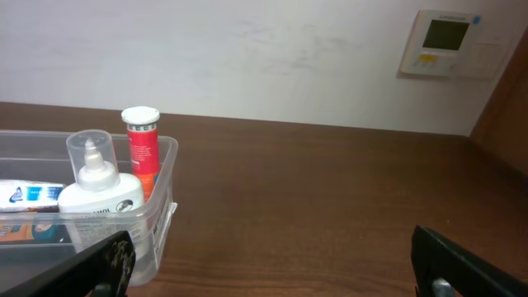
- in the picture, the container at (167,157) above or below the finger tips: Above
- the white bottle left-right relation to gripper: Left
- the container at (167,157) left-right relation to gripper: Left
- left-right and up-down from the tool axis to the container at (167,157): 9.8 cm to the left / 5.3 cm down
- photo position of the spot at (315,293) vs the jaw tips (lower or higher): Lower
